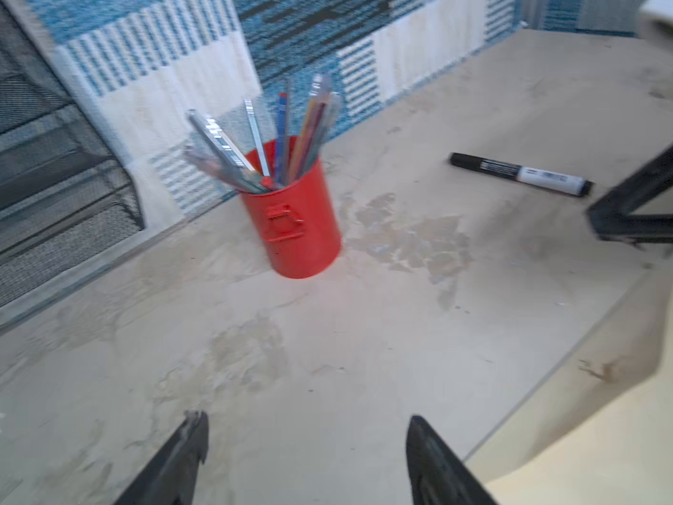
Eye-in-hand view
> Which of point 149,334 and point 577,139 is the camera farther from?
point 577,139
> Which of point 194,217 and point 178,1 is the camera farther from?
point 194,217
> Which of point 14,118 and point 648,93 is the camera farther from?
point 648,93
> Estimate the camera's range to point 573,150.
390mm
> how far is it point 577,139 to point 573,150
21mm
